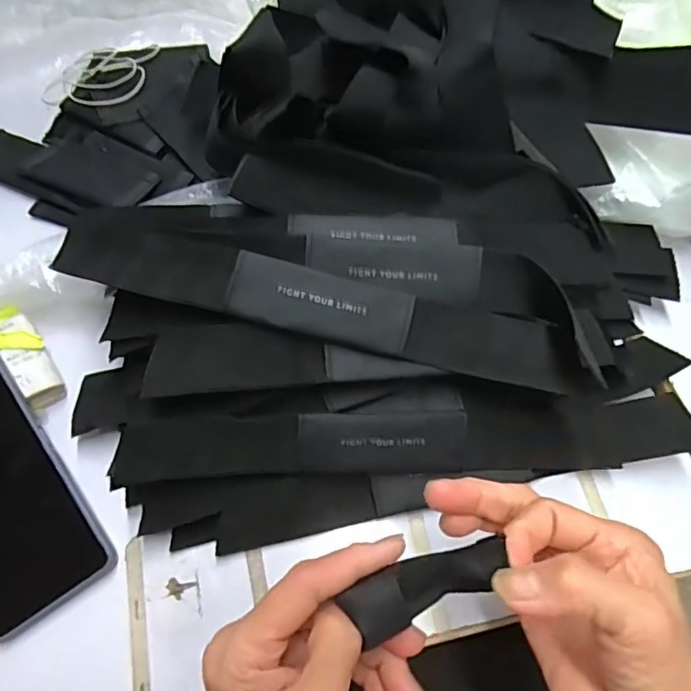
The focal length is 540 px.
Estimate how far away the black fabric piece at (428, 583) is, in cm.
22.7
